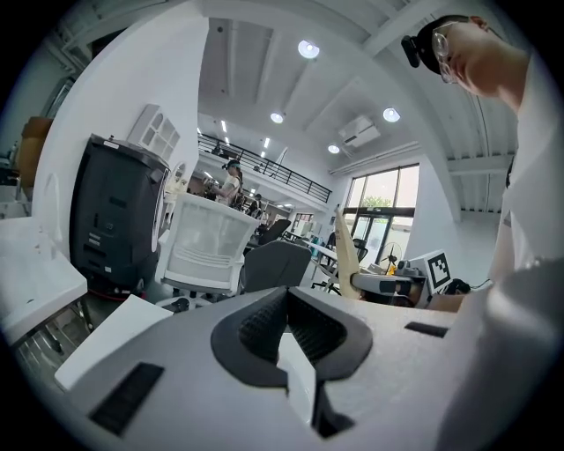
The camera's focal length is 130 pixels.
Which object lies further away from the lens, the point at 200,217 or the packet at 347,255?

point at 200,217

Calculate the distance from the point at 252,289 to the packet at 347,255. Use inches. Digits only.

28.6

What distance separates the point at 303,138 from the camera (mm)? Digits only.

5252

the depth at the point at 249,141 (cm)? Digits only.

526.1

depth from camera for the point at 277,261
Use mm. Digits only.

753

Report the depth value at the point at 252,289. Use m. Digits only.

0.770

